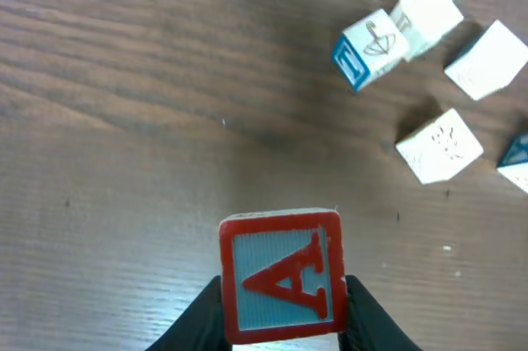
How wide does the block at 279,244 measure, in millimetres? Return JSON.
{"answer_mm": 29}
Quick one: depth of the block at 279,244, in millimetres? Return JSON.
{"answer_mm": 78}
